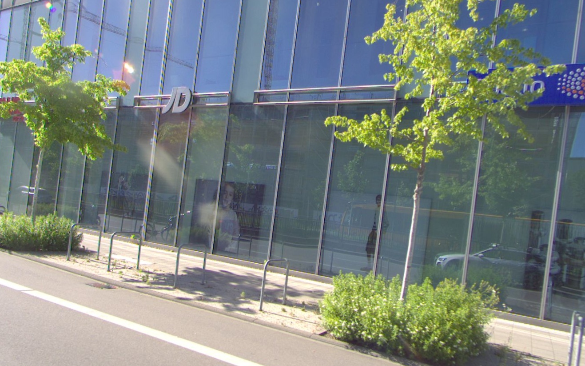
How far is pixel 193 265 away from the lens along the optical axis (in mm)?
11799

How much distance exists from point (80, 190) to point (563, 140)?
16.9 metres

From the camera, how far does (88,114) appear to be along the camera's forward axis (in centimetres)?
1174

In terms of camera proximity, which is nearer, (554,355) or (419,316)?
(419,316)

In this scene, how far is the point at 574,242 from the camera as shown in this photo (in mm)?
9036

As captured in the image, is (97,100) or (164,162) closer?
(97,100)

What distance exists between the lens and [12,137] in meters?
19.0

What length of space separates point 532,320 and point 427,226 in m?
2.75

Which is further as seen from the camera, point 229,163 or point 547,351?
point 229,163

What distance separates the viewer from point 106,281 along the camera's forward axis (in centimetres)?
843

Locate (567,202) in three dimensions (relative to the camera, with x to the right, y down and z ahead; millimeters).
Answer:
(5475, 390, 9208)

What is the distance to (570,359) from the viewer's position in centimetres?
692

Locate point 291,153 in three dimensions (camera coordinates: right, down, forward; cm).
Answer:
(-5, -78, 1247)

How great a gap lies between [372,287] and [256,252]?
13.0 m

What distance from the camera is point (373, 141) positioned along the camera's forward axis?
728 centimetres

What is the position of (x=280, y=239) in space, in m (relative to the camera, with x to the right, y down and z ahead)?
(-0.78, 3.37, 26.93)

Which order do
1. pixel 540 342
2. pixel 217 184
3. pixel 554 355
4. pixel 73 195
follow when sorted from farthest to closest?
pixel 73 195 > pixel 217 184 > pixel 540 342 > pixel 554 355

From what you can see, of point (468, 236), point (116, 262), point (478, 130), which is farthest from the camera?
point (116, 262)

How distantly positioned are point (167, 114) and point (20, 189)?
343 inches

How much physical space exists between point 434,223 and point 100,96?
991cm

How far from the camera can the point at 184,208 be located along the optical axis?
45.7ft

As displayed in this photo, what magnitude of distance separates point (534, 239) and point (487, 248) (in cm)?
90

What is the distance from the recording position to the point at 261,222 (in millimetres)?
36172
